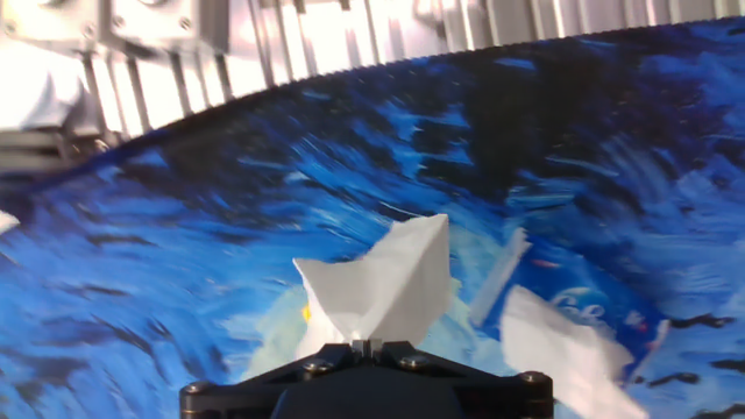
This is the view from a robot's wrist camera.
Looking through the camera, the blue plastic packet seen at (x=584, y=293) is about 42.8 centimeters away.
